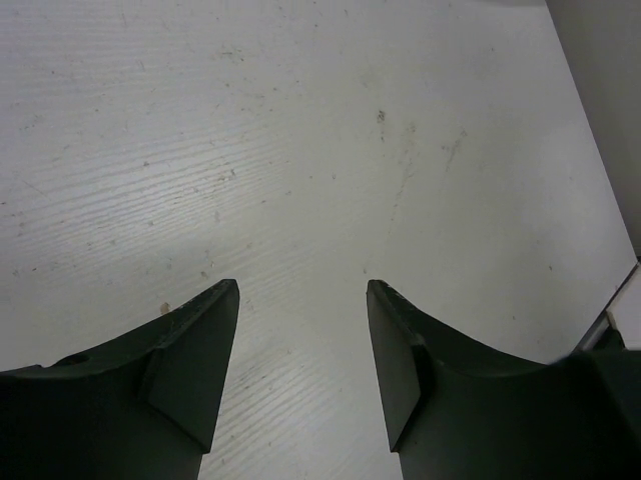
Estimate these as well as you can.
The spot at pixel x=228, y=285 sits 143 mm from the camera.
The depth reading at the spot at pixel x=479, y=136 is 355 mm.
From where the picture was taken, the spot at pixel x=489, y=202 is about 346 mm away.
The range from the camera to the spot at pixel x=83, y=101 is 176 mm.
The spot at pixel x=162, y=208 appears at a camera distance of 187 mm.
